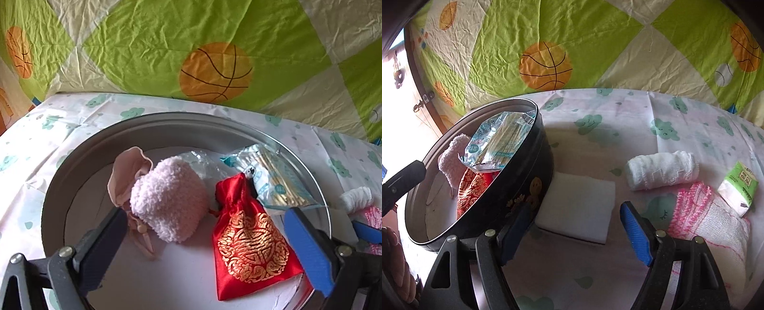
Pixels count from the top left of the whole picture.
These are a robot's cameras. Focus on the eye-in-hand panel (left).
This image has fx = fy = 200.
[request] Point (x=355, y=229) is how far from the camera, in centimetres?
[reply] 17.9
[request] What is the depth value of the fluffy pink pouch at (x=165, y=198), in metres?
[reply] 0.167
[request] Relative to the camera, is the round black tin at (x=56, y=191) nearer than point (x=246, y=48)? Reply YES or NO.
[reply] YES
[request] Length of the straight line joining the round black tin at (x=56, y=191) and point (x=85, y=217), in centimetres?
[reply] 4.7
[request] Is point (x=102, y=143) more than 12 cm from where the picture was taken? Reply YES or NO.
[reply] YES
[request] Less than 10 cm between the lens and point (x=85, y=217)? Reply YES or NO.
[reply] NO
